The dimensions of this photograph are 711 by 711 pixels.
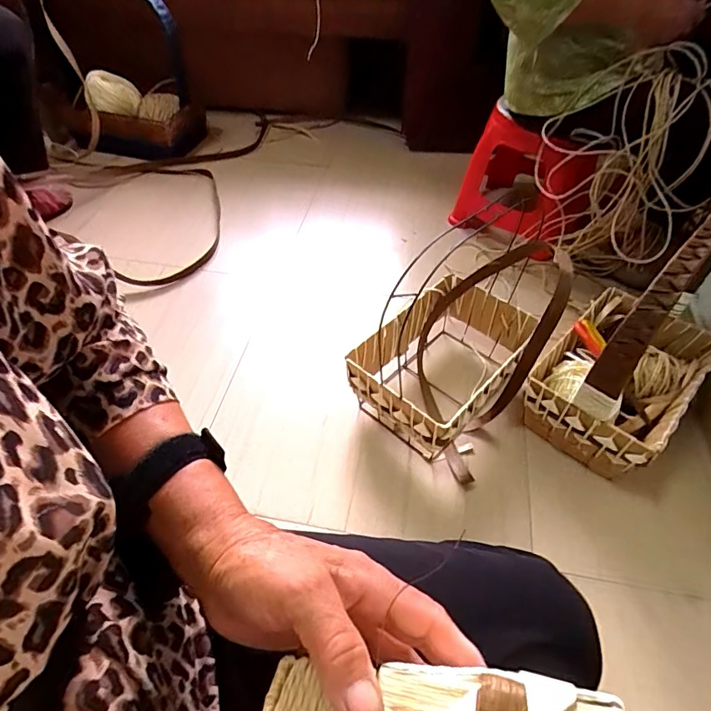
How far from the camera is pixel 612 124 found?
100.2 cm

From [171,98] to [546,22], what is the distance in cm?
116.6

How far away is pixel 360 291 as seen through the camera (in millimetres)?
1846

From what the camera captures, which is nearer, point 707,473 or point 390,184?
point 707,473

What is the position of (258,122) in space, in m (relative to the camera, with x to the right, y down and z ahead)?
(-0.359, -0.861, 1.772)

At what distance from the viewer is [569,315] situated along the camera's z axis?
46.37 inches

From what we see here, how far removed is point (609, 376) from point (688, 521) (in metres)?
0.356

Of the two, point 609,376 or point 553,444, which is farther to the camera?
point 553,444

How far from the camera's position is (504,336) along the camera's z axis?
3.338ft

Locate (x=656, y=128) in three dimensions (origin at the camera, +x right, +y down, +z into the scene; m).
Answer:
(0.584, -0.440, 0.932)

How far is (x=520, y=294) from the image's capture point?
1.257 meters

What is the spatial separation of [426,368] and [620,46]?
792mm

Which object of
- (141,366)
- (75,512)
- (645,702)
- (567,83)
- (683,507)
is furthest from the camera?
(567,83)

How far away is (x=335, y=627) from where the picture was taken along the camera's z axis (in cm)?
21.3

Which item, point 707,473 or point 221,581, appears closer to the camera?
point 221,581

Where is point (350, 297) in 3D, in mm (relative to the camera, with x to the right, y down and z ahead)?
(-18, -222, 1840)

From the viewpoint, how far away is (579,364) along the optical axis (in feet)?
2.847

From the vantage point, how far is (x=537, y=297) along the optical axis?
4.092 ft

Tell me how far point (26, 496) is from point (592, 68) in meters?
1.238

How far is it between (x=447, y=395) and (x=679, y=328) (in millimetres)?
471

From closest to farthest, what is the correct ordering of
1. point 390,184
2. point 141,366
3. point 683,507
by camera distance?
point 141,366, point 683,507, point 390,184

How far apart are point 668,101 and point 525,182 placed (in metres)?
0.420

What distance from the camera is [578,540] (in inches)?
32.12
